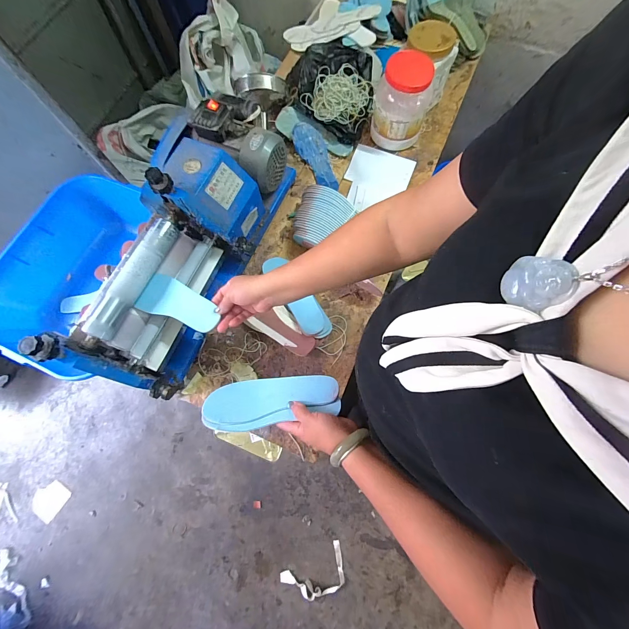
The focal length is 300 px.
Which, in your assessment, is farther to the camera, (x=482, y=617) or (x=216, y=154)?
(x=216, y=154)

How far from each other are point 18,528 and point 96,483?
33.4 cm

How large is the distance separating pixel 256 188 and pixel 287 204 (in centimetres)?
15.9

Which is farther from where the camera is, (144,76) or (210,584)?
(144,76)

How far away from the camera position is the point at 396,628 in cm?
110.4

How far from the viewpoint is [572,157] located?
16.5cm

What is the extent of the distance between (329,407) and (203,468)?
1058 mm

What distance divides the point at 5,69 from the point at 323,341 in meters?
1.061

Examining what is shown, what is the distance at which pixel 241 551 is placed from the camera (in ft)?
3.865

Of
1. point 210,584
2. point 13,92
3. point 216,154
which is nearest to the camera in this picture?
point 216,154

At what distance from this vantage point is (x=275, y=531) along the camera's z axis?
120.0 centimetres

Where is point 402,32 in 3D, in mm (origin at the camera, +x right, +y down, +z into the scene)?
(291, -937, 989)

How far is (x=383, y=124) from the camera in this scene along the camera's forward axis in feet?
2.617

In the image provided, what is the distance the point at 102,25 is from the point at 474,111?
1.647 meters

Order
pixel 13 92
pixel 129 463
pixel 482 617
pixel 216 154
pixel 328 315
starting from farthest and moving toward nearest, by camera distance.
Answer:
pixel 129 463, pixel 13 92, pixel 328 315, pixel 216 154, pixel 482 617

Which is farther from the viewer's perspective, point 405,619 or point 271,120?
point 405,619

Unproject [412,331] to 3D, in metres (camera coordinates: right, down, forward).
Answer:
(0.074, 0.013, 0.226)

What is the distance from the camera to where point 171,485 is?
4.142ft

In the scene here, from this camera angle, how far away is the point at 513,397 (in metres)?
0.165

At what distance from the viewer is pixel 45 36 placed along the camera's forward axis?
112.7 centimetres

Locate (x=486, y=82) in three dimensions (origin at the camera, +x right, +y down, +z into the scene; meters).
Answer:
(0.693, -0.932, 1.197)

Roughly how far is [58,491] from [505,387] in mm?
1764

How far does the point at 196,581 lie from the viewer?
115.7 cm
